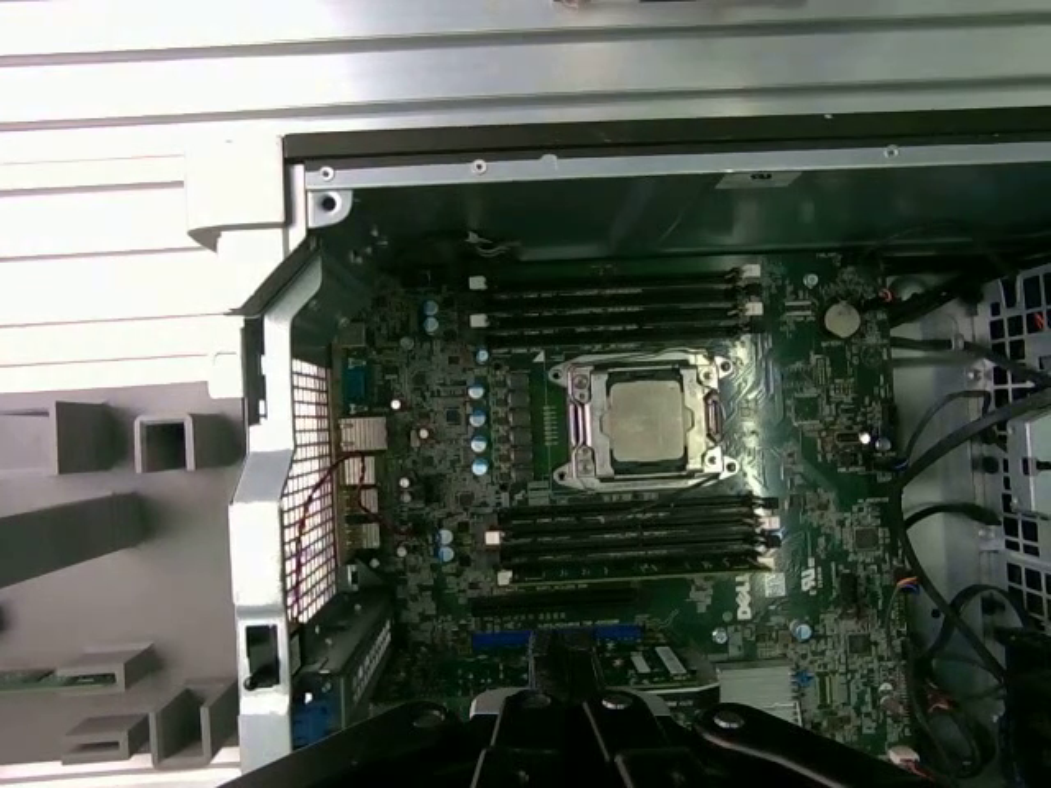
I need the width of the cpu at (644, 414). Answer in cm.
4.3 cm
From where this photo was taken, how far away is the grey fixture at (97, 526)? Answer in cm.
33.7 cm
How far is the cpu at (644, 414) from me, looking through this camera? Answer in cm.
35.4 cm
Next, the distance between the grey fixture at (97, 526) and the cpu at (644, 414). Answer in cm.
29.5 cm
